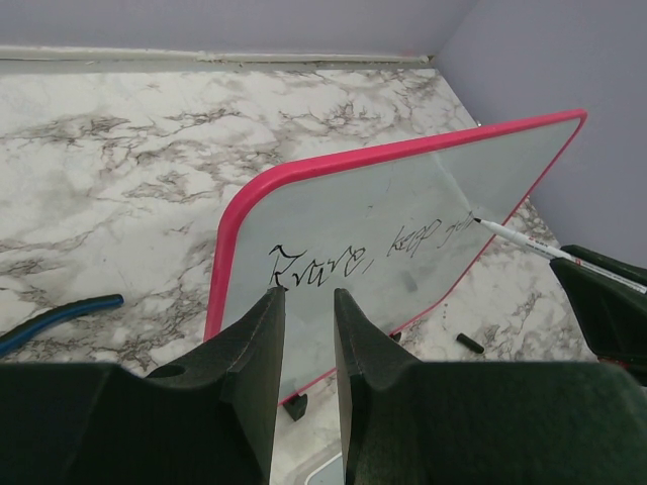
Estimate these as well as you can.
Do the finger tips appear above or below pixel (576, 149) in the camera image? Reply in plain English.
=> In the camera image, the finger tips are below pixel (576, 149).
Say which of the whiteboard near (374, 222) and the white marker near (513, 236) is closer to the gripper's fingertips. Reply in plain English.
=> Looks like the whiteboard.
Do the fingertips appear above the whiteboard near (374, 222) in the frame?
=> No.
